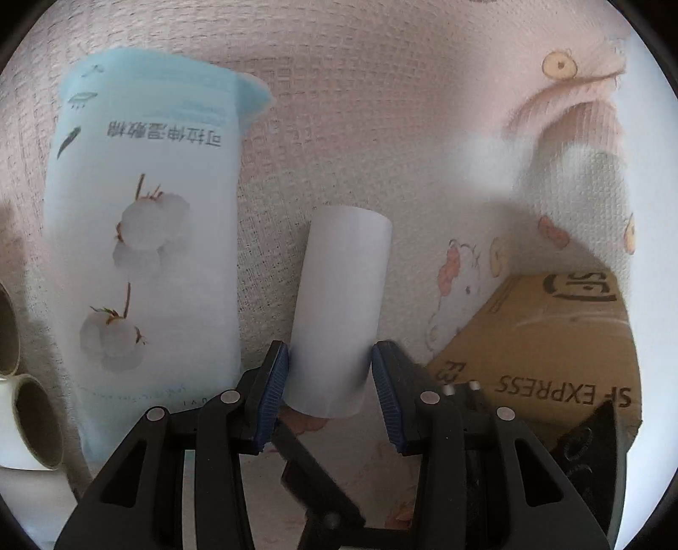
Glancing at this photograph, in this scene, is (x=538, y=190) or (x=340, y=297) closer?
(x=340, y=297)

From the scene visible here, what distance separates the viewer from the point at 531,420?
110 millimetres

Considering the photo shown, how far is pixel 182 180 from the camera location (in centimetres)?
6.2

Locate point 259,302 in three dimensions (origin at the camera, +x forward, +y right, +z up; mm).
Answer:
(131, -39, -11)

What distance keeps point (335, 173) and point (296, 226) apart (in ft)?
0.15

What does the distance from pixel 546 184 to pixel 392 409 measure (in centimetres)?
37.5

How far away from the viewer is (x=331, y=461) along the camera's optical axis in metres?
0.16

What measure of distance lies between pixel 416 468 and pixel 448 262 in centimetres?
23.1

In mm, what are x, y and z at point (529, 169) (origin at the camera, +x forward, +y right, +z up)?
(267, 278, 161)

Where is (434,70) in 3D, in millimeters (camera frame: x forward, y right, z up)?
(146, 81, 171)

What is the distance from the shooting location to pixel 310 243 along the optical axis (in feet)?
0.40

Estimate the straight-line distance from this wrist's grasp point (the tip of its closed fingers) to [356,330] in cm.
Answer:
2.4

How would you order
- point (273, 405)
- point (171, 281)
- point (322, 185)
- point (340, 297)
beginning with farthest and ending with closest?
1. point (322, 185)
2. point (340, 297)
3. point (273, 405)
4. point (171, 281)

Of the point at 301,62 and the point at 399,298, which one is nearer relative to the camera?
the point at 301,62

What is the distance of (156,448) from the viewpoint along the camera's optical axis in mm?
49

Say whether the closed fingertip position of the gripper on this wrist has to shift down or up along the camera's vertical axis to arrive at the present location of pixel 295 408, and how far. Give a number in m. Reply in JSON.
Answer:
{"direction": "down", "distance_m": 0.025}

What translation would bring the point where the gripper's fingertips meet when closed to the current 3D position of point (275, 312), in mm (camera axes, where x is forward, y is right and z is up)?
(5, -31, 18)

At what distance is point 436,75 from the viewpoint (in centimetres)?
15.1

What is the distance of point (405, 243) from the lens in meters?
0.20

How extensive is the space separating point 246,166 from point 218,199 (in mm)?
56

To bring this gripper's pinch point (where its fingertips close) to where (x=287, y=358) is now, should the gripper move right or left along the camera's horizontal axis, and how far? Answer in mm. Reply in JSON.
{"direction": "left", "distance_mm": 22}

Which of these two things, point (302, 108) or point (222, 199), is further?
point (302, 108)

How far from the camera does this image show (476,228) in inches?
10.58

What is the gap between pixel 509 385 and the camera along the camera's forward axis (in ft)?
0.48

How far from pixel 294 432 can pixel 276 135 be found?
0.571 feet

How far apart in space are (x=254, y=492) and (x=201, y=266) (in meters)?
0.15

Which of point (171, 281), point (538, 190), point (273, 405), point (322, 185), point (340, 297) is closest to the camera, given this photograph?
point (171, 281)
